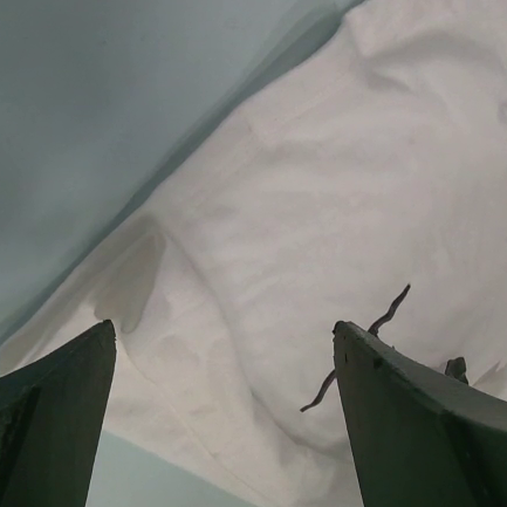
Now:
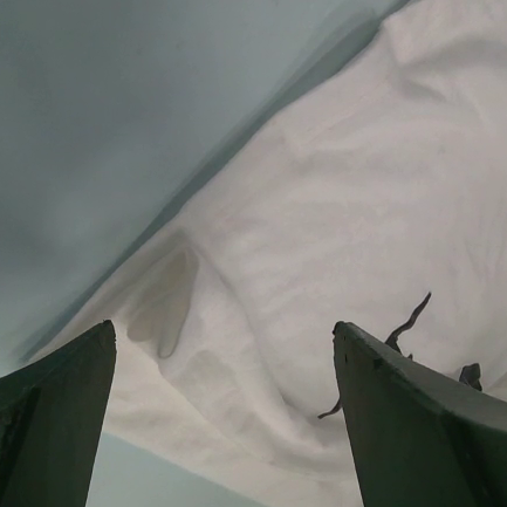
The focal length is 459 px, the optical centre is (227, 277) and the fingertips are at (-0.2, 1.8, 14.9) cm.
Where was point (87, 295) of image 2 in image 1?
[58, 281]
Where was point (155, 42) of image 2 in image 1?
[120, 33]
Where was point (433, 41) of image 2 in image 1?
[397, 34]
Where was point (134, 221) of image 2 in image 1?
[103, 206]
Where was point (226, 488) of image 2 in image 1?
[202, 480]
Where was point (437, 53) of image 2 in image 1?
[401, 46]
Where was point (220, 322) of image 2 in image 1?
[191, 309]
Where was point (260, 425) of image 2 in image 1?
[232, 415]
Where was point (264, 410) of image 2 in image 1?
[236, 400]
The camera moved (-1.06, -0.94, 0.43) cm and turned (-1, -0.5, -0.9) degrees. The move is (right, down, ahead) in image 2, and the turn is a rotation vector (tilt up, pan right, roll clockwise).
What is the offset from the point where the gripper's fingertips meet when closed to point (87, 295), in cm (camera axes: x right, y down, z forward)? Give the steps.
Same point in image 1: (58, 281)
Lens distortion: small
Corrected for the turn = (58, 281) rotated by (1, 0.5, 0.9) degrees = (63, 270)
Shift in y = 270 - 295 = -25 px
Pixels from centre = 270 - 277 = -7 px
Depth = (focal length × move down - pixels from centre × move ahead) / shift = (459 × (-0.94) - (-7) × 0.43) / (-25) = (-431.46 - (-3.01)) / (-25) = -428.45 / (-25) = 17.1 cm
Right of the camera = (x - centre x) × depth / focal length = (87 - 227) × 17.1 / 459 = -5.2 cm
Down from the camera = (y - centre y) × depth / focal length = (295 - 277) × 17.1 / 459 = 0.7 cm
Offset = (right, down, depth) - fingertips = (-5.2, 0.7, 17.1) - (-0.2, 1.8, 14.9) = (-5.0, -1.1, 2.2) cm
Would the fingertips close on that exact spot? no
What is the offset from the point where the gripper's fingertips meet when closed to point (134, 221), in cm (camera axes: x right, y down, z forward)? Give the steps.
Same point in image 1: (103, 206)
Lens distortion: small
Corrected for the turn = (103, 206) rotated by (1, 0.5, 0.9) degrees = (108, 196)
Shift in x = 108 - 134 = -26 px
Pixels from centre = 108 - 227 = -119 px
Depth = (focal length × move right - pixels from centre × move ahead) / shift = (459 × (-1.06) - (-119) × 0.43) / (-26) = (-486.54 - (-51.17)) / (-26) = -435.37 / (-26) = 16.7 cm
Right of the camera = (x - centre x) × depth / focal length = (134 - 227) × 16.7 / 459 = -3.4 cm
Down from the camera = (y - centre y) × depth / focal length = (221 - 277) × 16.7 / 459 = -2.0 cm
Offset = (right, down, depth) - fingertips = (-3.4, -2.0, 16.7) - (-0.2, 1.8, 14.9) = (-3.2, -3.8, 1.8) cm
Would the fingertips close on that exact spot? no
